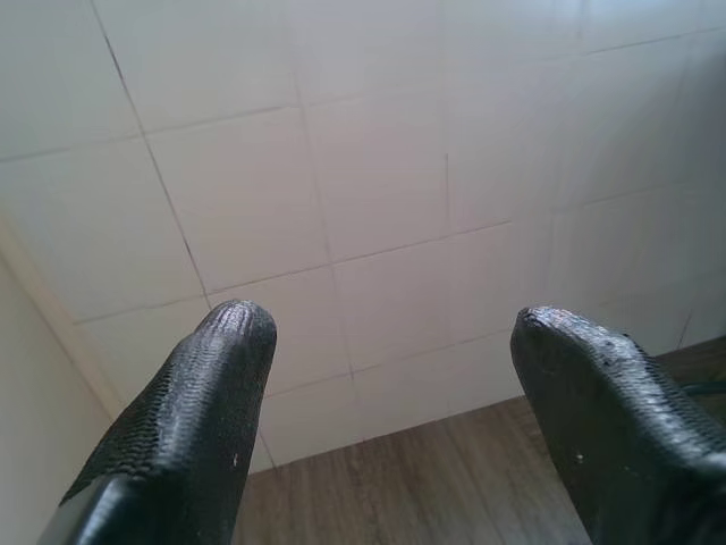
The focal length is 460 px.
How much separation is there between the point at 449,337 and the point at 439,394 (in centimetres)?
14.7

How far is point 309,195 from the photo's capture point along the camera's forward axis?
0.639 metres

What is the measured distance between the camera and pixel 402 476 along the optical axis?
89.0 cm

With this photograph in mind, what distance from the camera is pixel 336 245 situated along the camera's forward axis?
694 millimetres

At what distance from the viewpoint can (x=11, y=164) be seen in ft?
1.716

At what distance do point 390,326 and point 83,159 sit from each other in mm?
516

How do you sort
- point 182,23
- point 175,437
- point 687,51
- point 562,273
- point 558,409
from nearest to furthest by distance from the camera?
point 175,437 → point 558,409 → point 182,23 → point 687,51 → point 562,273

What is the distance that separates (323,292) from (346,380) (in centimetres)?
20.5

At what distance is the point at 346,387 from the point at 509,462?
13.76 inches

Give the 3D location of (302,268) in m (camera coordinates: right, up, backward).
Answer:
(-0.099, 0.010, -0.700)

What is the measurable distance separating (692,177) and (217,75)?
2.682ft

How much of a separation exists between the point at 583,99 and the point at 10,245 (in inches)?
31.44

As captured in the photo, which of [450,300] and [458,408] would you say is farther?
[458,408]

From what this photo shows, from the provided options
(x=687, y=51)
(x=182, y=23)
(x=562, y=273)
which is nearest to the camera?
(x=182, y=23)

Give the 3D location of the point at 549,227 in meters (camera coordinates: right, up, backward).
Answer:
(0.312, 0.082, -0.785)

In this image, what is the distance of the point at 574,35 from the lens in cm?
60.9

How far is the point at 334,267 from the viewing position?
71.5 centimetres

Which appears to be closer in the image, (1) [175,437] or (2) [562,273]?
(1) [175,437]

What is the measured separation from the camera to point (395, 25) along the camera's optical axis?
1.798 feet

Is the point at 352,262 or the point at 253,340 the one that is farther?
the point at 352,262

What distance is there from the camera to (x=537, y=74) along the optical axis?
2.051 ft

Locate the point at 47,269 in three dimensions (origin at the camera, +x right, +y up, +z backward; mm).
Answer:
(-424, 8, -604)

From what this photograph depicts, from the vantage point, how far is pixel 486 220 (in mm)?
739
